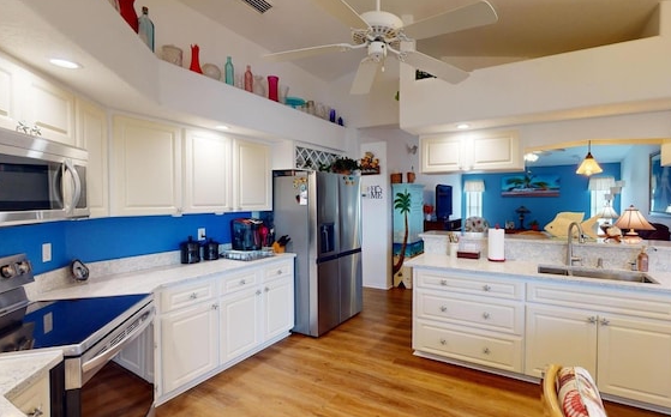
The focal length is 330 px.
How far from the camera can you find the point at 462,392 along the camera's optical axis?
99.7 inches

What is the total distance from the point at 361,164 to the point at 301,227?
87.2 inches

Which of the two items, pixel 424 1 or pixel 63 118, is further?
pixel 424 1

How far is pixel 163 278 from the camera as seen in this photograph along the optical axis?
8.06 feet

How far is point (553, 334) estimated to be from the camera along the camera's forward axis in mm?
2511

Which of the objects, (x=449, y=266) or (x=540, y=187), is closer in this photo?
(x=449, y=266)

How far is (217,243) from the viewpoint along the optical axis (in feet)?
10.9

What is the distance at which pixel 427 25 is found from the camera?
171 centimetres

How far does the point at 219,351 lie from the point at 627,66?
385 cm

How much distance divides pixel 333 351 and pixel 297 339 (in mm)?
482

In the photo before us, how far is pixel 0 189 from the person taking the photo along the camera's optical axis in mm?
1401

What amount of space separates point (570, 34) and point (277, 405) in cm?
408

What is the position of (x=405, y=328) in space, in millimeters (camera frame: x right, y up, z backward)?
(792, -1366, -3797)

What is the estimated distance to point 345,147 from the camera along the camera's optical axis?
16.0 ft

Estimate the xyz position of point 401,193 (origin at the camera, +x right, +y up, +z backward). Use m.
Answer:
(1.09, 0.25, -5.51)

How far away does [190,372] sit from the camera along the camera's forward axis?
2.54m

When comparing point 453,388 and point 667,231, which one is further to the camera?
point 667,231

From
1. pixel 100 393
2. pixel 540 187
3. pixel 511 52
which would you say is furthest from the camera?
pixel 540 187

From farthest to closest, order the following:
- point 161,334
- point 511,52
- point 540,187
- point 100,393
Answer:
point 540,187, point 511,52, point 161,334, point 100,393

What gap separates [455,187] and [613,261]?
520cm

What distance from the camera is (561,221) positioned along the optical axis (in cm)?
316

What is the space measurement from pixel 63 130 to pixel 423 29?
6.75ft

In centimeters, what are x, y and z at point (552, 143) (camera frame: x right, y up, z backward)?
(197, 59, -300)
